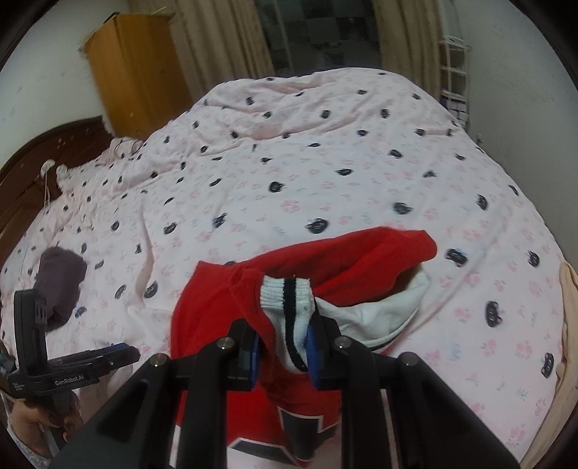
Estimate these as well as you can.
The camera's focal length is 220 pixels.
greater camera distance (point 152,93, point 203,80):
point 203,80
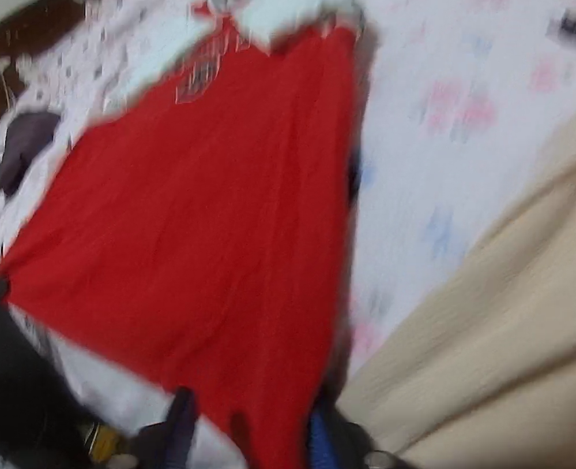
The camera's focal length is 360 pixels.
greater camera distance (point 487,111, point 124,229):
point 124,229
